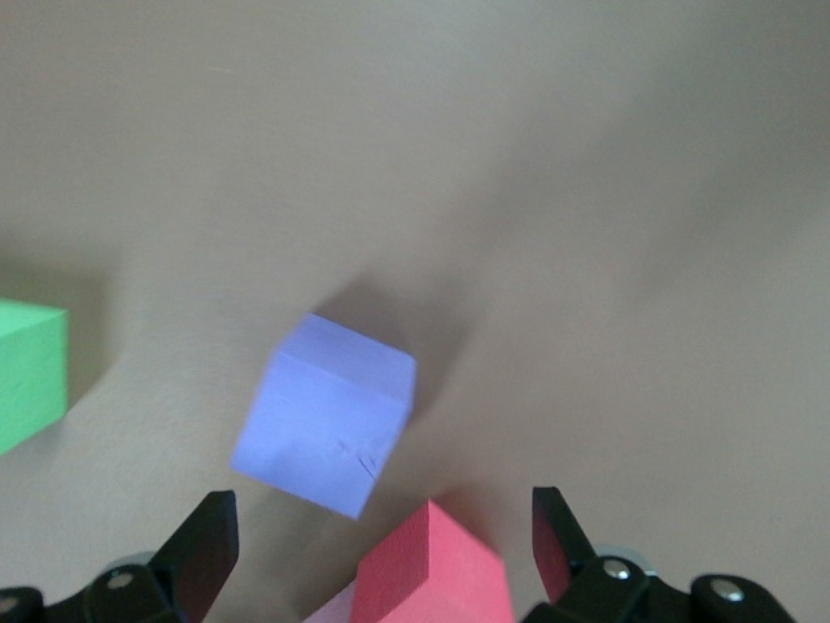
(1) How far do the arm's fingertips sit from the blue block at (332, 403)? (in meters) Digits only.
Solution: 0.055
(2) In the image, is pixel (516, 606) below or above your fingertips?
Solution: below
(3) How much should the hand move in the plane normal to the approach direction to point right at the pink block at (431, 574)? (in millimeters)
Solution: right 17, then down 67
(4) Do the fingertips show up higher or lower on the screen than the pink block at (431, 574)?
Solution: higher
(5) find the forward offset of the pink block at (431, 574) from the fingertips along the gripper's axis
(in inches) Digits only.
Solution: 2.3
